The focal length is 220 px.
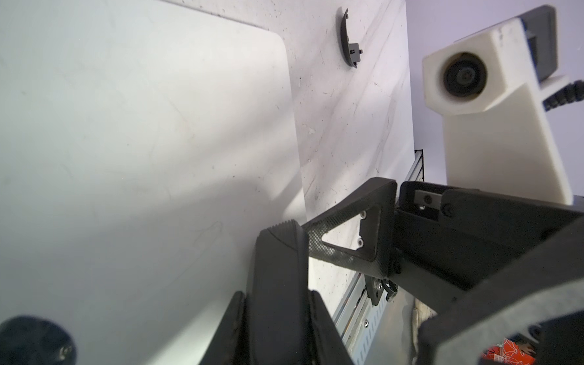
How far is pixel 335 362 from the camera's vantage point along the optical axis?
0.191 ft

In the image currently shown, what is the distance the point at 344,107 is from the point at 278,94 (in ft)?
0.410

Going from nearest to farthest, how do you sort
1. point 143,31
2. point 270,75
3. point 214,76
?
point 143,31
point 214,76
point 270,75

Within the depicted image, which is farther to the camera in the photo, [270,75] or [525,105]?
[270,75]

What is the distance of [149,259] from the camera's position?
0.287 feet

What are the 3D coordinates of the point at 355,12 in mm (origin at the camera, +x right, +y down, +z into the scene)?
(73, -186, 260)

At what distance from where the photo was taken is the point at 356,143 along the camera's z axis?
0.900ft

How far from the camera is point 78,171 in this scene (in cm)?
6.8

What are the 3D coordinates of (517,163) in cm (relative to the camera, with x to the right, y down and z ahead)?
(10.8, -0.9, 11.4)

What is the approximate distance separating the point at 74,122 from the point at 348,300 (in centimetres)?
29.4

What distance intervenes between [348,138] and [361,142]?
39 millimetres

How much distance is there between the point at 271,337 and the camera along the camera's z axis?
0.222ft

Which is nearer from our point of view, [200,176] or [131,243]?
[131,243]

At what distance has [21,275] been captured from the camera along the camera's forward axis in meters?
0.060

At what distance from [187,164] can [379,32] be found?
13.74 inches

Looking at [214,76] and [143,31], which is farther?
[214,76]

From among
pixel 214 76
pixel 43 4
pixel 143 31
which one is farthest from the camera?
pixel 214 76

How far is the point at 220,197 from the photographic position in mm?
113

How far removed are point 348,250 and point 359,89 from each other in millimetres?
198

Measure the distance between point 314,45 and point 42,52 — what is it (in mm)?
183

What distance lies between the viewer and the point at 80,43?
67mm

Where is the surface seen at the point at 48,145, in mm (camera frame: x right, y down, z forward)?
(-74, -11, 62)

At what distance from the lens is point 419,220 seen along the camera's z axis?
0.499 feet
